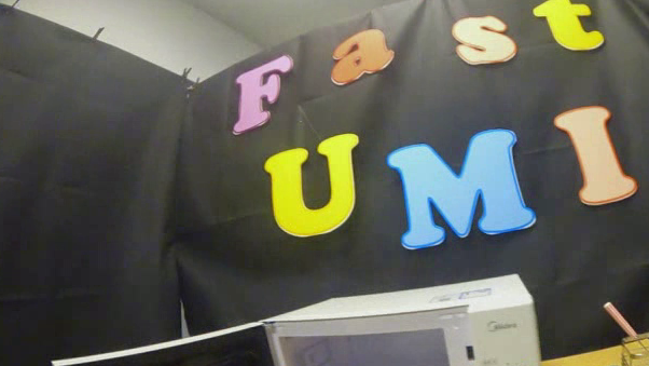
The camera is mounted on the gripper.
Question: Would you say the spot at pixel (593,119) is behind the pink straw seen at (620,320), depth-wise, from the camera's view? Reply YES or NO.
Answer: YES.

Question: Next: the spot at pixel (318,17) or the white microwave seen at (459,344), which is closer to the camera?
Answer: The white microwave seen at (459,344).

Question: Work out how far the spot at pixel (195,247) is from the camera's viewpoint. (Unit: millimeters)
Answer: Approximately 1219 millimetres.

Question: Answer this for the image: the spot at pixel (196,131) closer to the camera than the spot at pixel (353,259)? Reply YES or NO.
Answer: NO.

